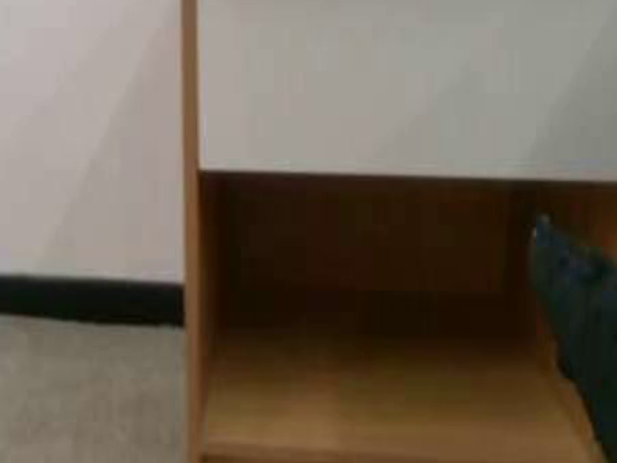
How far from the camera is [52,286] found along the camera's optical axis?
3.020ft

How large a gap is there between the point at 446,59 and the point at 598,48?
108mm

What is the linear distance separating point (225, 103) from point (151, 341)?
0.443 meters

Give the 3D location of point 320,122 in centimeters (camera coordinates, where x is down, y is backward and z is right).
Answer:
(-6.5, -54.6, 0.7)

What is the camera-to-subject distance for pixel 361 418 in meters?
0.682

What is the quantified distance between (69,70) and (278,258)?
0.333m

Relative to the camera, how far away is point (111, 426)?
0.757m

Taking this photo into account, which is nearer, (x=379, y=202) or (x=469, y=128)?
(x=469, y=128)

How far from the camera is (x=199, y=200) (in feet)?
1.891

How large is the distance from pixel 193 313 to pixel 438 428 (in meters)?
0.261

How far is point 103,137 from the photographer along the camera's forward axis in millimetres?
867

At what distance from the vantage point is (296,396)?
702 mm

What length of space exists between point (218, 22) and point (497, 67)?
0.701ft

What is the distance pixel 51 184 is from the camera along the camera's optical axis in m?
0.884

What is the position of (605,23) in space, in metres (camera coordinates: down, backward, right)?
(-0.113, -0.526, 0.212)

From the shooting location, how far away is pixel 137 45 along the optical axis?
0.833m

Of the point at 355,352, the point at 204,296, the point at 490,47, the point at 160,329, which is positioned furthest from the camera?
the point at 160,329

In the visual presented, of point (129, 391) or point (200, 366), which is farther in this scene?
point (129, 391)

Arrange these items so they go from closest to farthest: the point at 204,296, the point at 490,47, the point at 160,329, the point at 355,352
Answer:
the point at 490,47 → the point at 204,296 → the point at 355,352 → the point at 160,329

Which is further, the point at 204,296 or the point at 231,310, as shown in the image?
the point at 231,310

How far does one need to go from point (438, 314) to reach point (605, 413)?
2.505 feet

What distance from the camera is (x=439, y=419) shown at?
0.692 metres

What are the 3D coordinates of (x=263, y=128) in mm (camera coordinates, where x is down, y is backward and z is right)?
(-63, -545, -39)
